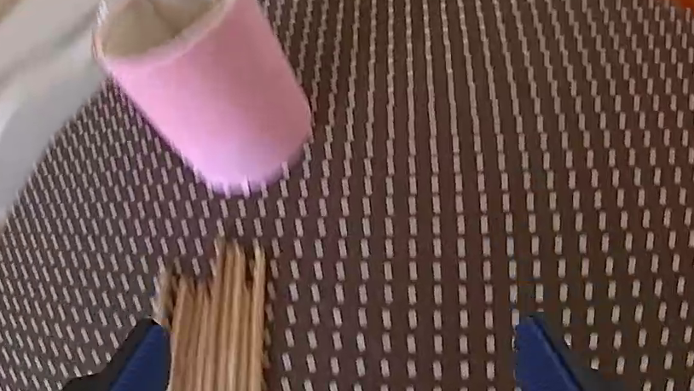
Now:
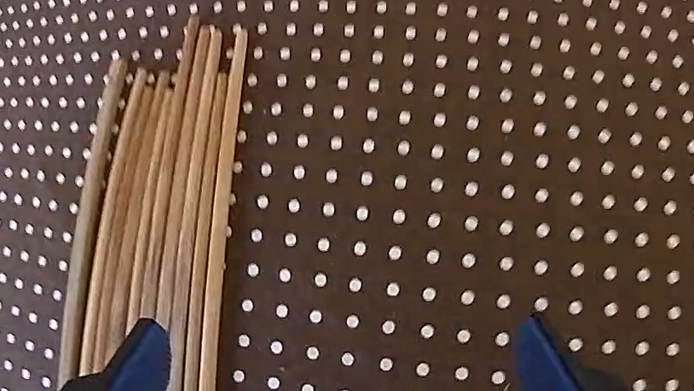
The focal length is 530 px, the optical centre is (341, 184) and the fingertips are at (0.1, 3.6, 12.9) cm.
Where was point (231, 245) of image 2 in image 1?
out of view
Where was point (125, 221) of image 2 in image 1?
out of view
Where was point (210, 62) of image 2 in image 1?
[237, 277]
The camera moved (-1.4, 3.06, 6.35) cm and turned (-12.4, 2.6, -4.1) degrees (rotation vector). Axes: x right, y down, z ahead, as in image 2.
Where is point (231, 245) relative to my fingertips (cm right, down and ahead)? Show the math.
In image 1: out of view, so can't triangulate
Depth ≈ 16.8 cm
Right of the camera = (x − centre x) × depth / focal length = (231 − 341) × 16.8 / 530 = -3.5 cm
Down from the camera = (y − centre y) × depth / focal length = (245 − 184) × 16.8 / 530 = 1.9 cm
From the fingertips = (right, down, depth) − fingertips = (-3.5, 1.9, 16.8) − (0.1, 3.6, 12.9) = (-3.6, -1.7, 3.9) cm
Between the fingers? no
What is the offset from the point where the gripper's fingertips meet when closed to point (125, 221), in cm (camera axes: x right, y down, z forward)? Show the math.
In image 1: out of view, so can't triangulate
Depth ≈ 17.7 cm
Right of the camera ≈ -7.7 cm
Down from the camera ≈ 1.3 cm
From the fingertips = (right, down, depth) − fingertips = (-7.7, 1.3, 17.7) − (0.1, 3.6, 12.9) = (-7.8, -2.3, 4.8) cm
Between the fingers? no
